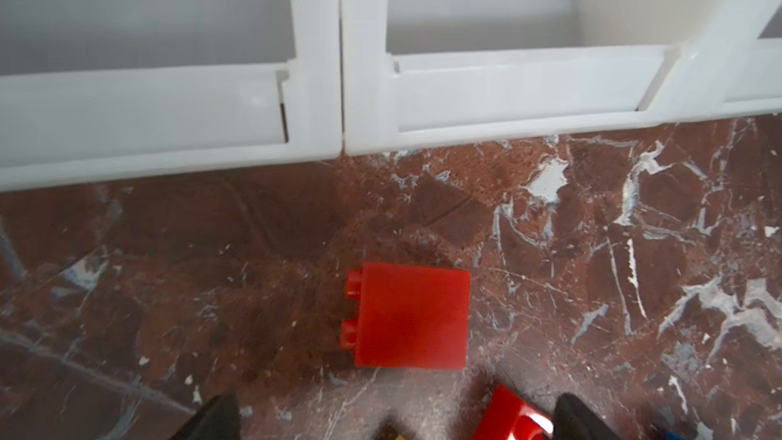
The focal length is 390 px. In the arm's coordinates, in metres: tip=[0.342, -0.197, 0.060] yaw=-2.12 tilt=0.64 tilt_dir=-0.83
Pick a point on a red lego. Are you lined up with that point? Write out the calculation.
Red lego: pixel (409, 331)
Spot straight below the gripper: (363, 364)
Gap right in the picture ≈ 0.013 m
Gap up in the picture ≈ 0.013 m
Picture right, in the arm's axes = (cos(yaw), sin(yaw)) = (cos(-2.12), sin(-2.12)) = (-0.522, -0.853)
Picture up, in the arm's axes = (-sin(yaw), cos(yaw)) = (0.853, -0.522)
Move = gap right * picture right + gap up * picture up = 0.013 * (-0.522, -0.853) + 0.013 * (0.853, -0.522) = (0.004, -0.018) m
Target = tip + move = (0.342, -0.197) + (0.004, -0.018) = (0.346, -0.215) m
Length of the move = sqrt(0.004^2 + (-0.018)^2) = 0.018 m
Lined up (within 0.02 m)? 0.018 < 0.02, so yes
